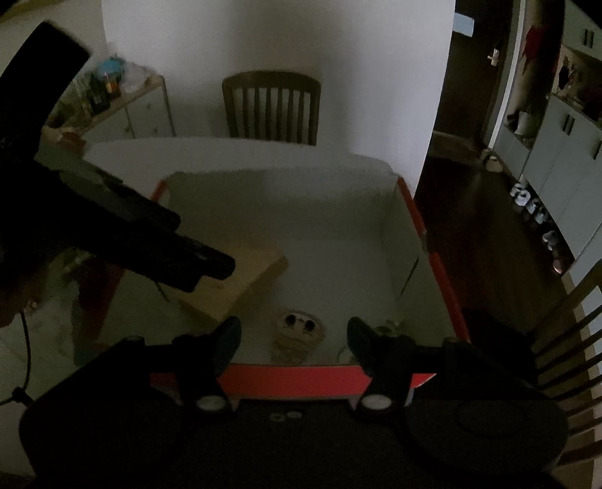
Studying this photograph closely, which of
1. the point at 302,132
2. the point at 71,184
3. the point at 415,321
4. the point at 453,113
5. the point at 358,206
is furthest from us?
the point at 453,113

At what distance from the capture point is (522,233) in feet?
4.931

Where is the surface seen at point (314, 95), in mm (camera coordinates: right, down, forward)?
(72, -637, 970)

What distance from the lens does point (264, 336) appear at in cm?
28.3

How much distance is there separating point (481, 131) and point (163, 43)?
288.1 cm

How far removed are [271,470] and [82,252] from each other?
0.449 m

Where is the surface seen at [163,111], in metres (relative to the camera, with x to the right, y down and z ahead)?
(-0.654, -0.725, 1.143)

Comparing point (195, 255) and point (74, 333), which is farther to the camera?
point (74, 333)

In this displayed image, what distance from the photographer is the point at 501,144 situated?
6.609 feet

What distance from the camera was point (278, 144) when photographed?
0.564 metres

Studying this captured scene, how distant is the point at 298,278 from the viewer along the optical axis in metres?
0.333

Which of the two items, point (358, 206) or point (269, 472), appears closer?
point (269, 472)

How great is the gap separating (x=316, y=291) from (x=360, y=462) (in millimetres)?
283

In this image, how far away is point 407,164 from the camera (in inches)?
48.21

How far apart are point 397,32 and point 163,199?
1092 mm

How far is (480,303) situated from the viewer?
3.838 ft

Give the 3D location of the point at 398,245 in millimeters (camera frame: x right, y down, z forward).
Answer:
(115, -13, 299)

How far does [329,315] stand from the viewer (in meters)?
0.302

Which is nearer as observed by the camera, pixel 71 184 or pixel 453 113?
pixel 71 184

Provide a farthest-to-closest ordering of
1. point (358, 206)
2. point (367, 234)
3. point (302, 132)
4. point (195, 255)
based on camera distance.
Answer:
point (302, 132), point (367, 234), point (358, 206), point (195, 255)

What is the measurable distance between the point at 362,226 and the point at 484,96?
111.70 inches

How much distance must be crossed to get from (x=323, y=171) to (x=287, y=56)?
0.987 meters

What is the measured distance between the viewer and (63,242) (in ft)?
0.298
